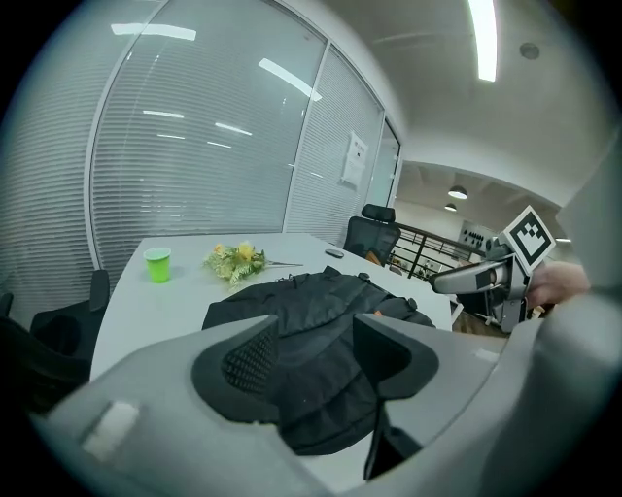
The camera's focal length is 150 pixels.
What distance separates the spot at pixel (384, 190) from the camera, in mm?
2101 mm

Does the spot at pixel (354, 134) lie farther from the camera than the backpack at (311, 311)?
Yes

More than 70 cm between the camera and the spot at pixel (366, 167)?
Yes

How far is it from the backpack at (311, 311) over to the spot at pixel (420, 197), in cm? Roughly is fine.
378 cm

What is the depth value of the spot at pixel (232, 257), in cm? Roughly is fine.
37 cm

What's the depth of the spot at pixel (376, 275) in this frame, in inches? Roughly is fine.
24 in

